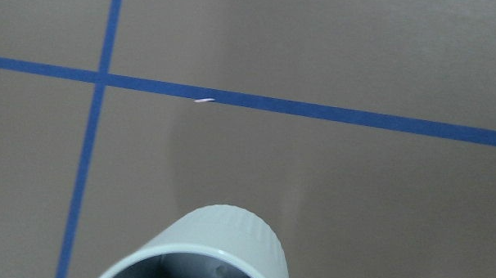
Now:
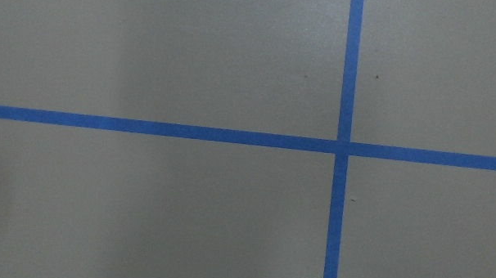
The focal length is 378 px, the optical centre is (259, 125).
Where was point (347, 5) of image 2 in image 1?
out of view
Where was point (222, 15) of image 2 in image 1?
out of view
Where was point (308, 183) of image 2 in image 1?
out of view
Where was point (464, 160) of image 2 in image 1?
out of view
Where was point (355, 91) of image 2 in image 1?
out of view
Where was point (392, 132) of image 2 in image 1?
out of view
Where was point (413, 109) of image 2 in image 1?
out of view
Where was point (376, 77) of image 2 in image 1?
out of view
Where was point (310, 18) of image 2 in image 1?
out of view
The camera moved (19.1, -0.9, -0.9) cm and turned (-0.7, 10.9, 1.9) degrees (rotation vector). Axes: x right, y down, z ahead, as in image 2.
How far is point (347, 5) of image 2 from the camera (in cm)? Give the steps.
Same point in image 1: out of view, so can't triangulate
Depth ≈ 29.6 cm
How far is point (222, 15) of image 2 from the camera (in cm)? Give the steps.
Same point in image 1: out of view, so can't triangulate
Depth ≈ 29.7 cm
